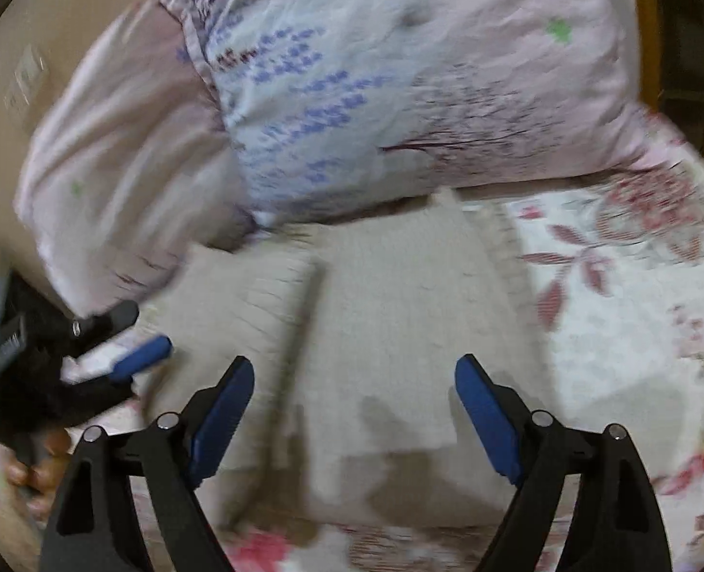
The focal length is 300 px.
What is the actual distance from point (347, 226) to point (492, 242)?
0.430 ft

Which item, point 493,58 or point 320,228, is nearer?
point 493,58

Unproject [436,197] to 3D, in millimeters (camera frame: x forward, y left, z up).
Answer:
(209, -64, 67)

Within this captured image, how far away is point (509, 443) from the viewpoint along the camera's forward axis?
0.218 feet

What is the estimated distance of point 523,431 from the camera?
67mm

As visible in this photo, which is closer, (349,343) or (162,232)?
(349,343)

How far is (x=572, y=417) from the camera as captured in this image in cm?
11.8

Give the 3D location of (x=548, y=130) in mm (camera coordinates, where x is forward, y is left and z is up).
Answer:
(157, -141, 112)

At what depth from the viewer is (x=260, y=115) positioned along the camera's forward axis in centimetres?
21.2

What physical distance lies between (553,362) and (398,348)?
0.321 feet

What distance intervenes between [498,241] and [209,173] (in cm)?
27.9

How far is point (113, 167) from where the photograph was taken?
0.227m

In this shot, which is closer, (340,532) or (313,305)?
(340,532)

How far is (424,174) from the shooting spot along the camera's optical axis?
0.213 m

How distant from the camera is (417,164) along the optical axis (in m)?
0.206

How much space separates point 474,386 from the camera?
0.098m

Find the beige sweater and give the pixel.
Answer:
(370, 316)

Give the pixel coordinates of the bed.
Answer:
(621, 355)

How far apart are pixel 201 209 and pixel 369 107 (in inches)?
8.17
